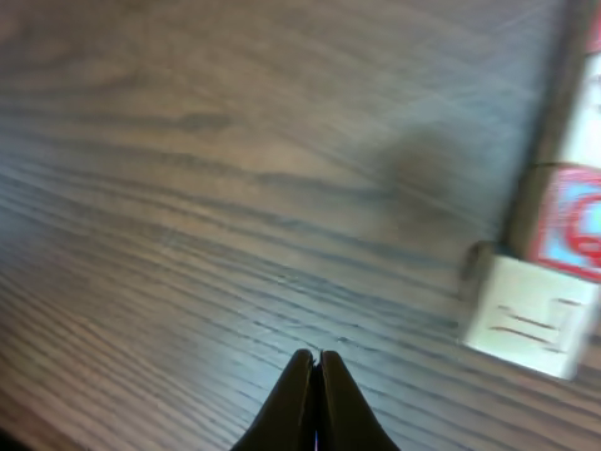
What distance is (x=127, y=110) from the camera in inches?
7.23

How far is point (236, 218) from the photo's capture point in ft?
0.57

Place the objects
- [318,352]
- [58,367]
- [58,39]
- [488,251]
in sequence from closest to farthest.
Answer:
[488,251] → [318,352] → [58,39] → [58,367]

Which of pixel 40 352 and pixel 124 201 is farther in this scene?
pixel 40 352

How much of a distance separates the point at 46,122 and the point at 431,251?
18.6 centimetres

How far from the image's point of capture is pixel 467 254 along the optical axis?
149mm

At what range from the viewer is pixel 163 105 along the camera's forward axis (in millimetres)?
178

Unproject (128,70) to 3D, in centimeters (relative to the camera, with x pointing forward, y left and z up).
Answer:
(18.1, 7.6, 6.8)

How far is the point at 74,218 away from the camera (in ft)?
0.65

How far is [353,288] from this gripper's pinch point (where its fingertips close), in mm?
71

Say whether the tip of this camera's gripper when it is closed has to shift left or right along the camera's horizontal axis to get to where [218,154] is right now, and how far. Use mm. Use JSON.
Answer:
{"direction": "left", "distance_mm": 38}

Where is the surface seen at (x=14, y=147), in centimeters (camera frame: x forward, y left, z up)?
(20.4, 14.1, 3.9)

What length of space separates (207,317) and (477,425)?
120 millimetres

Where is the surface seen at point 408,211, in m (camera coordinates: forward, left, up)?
(0.153, -0.041, 0.005)

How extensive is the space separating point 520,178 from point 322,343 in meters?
0.10

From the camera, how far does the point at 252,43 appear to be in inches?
6.44

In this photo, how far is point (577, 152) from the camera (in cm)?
10.9

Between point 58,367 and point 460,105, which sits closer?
point 460,105

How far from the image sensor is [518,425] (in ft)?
0.49

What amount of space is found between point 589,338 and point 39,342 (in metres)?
0.25

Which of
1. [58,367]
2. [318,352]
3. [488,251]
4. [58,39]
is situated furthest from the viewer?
[58,367]

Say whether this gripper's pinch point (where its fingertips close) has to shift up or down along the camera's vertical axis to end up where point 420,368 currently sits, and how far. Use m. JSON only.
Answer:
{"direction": "down", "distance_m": 0.022}

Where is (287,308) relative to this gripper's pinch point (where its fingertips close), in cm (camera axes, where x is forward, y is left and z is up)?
(7.7, 0.9, -0.1)

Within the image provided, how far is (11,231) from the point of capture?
21.0 centimetres

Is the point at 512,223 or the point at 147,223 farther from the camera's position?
the point at 147,223

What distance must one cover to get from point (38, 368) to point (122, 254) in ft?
0.28

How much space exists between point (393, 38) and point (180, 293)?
0.455ft
